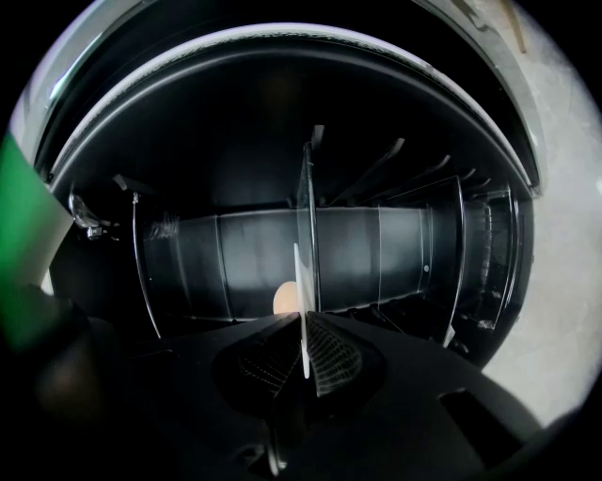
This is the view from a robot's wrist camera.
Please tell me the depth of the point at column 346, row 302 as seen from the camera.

36.7 cm from the camera.

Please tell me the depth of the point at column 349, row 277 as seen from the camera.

36.2 cm from the camera.

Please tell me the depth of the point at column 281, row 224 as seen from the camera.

33.1 cm from the camera.

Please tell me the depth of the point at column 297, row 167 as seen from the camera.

15.3 cm from the camera.

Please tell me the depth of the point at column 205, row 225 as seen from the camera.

31.7 cm from the camera.

